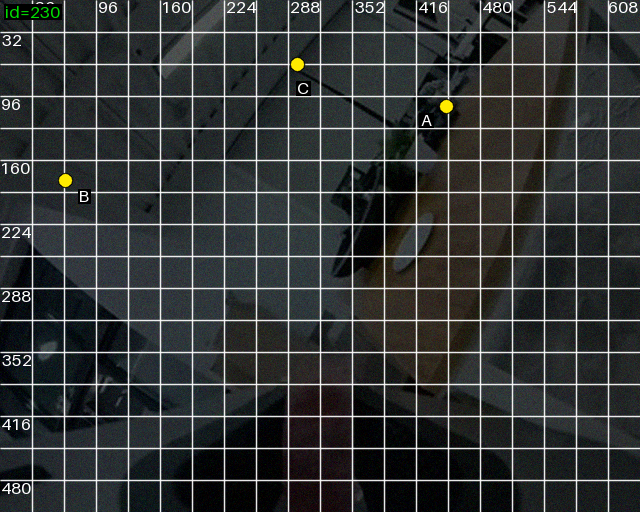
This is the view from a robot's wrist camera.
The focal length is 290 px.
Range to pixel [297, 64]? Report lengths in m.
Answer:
about 3.9 m
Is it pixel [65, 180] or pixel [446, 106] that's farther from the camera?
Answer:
pixel [65, 180]
